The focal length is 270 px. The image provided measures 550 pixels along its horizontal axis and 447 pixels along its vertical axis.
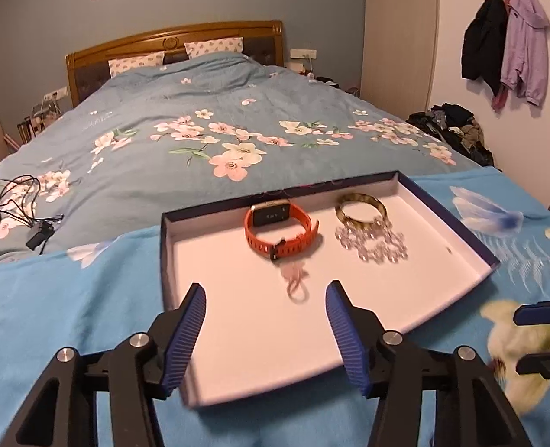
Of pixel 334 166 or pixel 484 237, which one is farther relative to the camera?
pixel 334 166

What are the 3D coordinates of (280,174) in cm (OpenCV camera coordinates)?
(1.0, -9.2, 49.7)

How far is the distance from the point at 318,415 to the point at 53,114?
8.505 ft

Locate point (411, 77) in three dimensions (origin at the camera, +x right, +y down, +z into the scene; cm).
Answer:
(111.0, -116.0, 170.7)

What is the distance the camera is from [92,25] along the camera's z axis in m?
1.287

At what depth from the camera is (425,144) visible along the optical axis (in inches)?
28.94

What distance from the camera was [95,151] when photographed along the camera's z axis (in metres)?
0.618

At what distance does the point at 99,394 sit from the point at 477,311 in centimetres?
32.9

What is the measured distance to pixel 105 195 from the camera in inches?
16.26

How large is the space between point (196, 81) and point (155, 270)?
1516mm

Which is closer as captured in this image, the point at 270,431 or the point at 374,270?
the point at 270,431

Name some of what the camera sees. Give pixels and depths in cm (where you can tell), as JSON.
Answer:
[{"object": "tray", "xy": [169, 269]}, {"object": "watch", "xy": [279, 230], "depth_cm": 27.7}]

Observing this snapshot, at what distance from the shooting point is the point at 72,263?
0.223 m

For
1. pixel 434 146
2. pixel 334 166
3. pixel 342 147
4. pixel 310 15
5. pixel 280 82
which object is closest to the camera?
pixel 334 166

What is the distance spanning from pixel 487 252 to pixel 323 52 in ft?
8.064

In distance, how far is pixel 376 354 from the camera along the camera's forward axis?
0.072 meters

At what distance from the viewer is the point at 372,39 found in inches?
76.54

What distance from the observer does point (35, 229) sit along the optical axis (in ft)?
1.264
